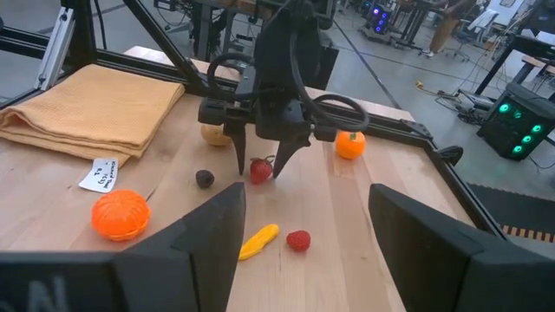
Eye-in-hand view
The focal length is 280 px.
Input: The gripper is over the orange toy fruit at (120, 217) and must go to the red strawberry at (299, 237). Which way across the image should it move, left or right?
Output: right
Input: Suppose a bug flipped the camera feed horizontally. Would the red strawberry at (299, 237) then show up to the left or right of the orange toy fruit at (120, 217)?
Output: left
